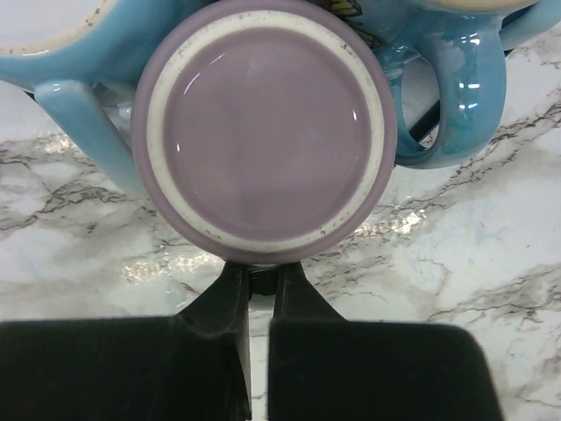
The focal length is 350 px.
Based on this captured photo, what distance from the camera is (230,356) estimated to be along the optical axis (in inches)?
2.04

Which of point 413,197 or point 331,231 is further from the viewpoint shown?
point 413,197

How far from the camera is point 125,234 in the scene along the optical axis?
0.639ft

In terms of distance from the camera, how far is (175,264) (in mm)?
201

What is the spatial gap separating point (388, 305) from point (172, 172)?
0.562 ft

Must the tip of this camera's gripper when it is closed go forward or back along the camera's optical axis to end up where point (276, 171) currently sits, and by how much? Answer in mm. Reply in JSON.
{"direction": "back", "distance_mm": 45}

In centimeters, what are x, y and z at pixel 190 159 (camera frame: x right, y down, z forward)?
(-2.7, -1.6, 10.2)

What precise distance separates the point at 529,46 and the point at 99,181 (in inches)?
9.76

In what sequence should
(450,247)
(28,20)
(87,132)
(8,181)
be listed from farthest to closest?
(450,247) > (8,181) > (87,132) > (28,20)

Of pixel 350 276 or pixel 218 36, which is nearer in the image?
pixel 218 36

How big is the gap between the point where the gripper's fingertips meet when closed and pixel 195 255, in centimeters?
6.9

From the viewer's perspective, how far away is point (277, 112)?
0.102 m

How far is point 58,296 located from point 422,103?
0.775ft

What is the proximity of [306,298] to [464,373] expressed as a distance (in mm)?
61

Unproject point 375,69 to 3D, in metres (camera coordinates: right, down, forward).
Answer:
(0.027, -0.042, 0.100)

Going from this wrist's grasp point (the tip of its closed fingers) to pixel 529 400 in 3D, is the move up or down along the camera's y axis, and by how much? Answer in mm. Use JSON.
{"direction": "down", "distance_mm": 117}

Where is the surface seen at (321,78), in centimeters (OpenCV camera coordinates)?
(1.1, -3.9, 10.0)

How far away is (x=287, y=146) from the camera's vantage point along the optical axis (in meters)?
0.104

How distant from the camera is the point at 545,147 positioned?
0.203m

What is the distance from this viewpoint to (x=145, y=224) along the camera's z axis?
0.194m

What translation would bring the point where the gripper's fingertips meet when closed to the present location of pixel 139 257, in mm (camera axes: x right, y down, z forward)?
(-77, 6, 50)

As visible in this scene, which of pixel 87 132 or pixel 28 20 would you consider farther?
pixel 87 132

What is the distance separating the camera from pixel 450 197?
0.675 ft

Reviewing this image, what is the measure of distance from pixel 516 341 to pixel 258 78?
0.251 m

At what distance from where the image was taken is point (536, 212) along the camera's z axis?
0.213 metres

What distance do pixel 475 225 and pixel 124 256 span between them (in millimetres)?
212

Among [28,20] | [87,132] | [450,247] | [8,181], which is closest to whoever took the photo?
[28,20]
